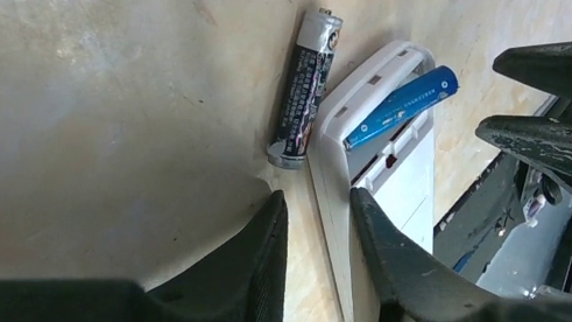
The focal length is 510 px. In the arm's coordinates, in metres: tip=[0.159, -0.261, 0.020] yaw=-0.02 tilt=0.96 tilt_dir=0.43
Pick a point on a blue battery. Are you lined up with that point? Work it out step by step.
Blue battery: at (433, 88)
Going straight down, the gripper lands at: (292, 187)
Offset right in the image ≈ 0.040 m
Offset up in the image ≈ 0.026 m
Image right, in the arm's axes = (cos(yaw), sin(yaw)) = (cos(-0.02), sin(-0.02)) = (1.000, -0.020)
Image up, in the arm's axes = (-sin(yaw), cos(yaw)) = (0.020, 1.000)
Move = offset right · image right + offset up · image up = 0.040 · (1.000, -0.020) + 0.026 · (0.020, 1.000) = (0.041, 0.025) m
Goal = tip + move = (0.159, -0.261) + (0.041, 0.025) = (0.200, -0.236) m
Distance to move = √(0.041² + 0.025²) = 0.048 m
Lined up (within 0.02 m)? 0.048 ≥ 0.02, so no
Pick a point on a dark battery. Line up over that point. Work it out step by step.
Dark battery: at (317, 39)
Going straight down, the gripper lands at: (292, 187)
Offset right in the image ≈ 0.001 m
Offset up in the image ≈ 0.048 m
Image right, in the arm's axes = (cos(yaw), sin(yaw)) = (cos(-0.02), sin(-0.02)) = (1.000, -0.020)
Image up, in the arm's axes = (-sin(yaw), cos(yaw)) = (0.020, 1.000)
Move = offset right · image right + offset up · image up = 0.001 · (1.000, -0.020) + 0.048 · (0.020, 1.000) = (0.002, 0.048) m
Goal = tip + move = (0.159, -0.261) + (0.002, 0.048) = (0.161, -0.213) m
Distance to move = √(0.002² + 0.048²) = 0.048 m
Lined up before the move (within 0.02 m)? 0.048 ≥ 0.02, so no
